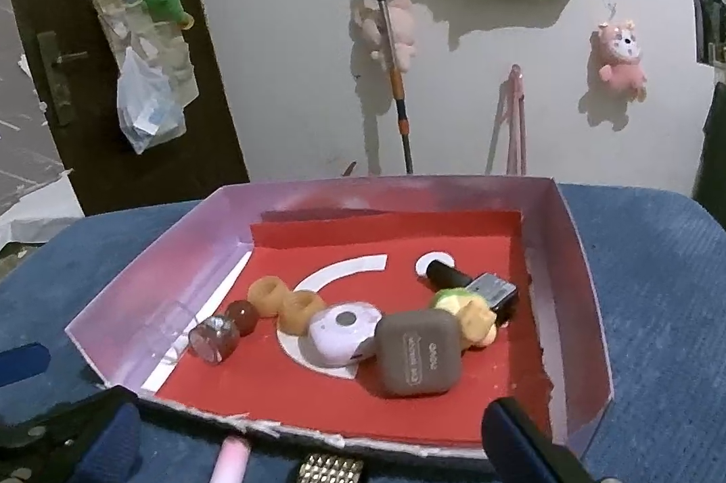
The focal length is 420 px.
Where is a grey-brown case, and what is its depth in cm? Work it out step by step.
Pixel: (419, 361)
Endpoints: (376, 355), (460, 349)
Apparent span = √((460 − 376)² + (355 − 349)²) = 84 px
True span ≈ 4.8 cm
Distance = focal length × true span ÷ apparent span = 420 × 4.8 ÷ 84 = 24.0 cm
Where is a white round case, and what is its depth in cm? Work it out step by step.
Pixel: (343, 334)
Endpoints: (338, 304), (357, 361)
Apparent span = √((357 − 338)² + (361 − 304)²) = 60 px
True span ≈ 4.1 cm
Distance = focal length × true span ÷ apparent span = 420 × 4.1 ÷ 60 = 28.7 cm
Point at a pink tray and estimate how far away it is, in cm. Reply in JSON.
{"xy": [590, 314], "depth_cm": 17.4}
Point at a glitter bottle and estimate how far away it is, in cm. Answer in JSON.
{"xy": [216, 339], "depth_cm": 28.7}
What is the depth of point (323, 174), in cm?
157.8
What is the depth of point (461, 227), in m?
0.338
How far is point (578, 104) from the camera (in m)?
1.049
